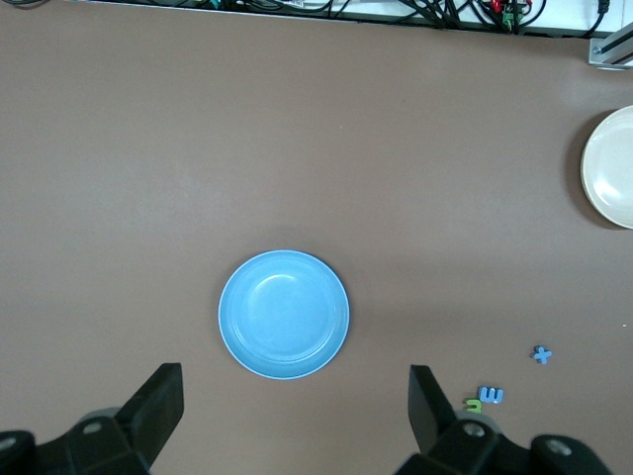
Quick one: depth of the blue plate @ <285, 314> (cm)? Digits only. -> 60.6
Would you say point <312, 429> sits under 100 cm away from the camera? -> Yes
Range to point <483, 67> (cm)? Digits only. -> 61.3
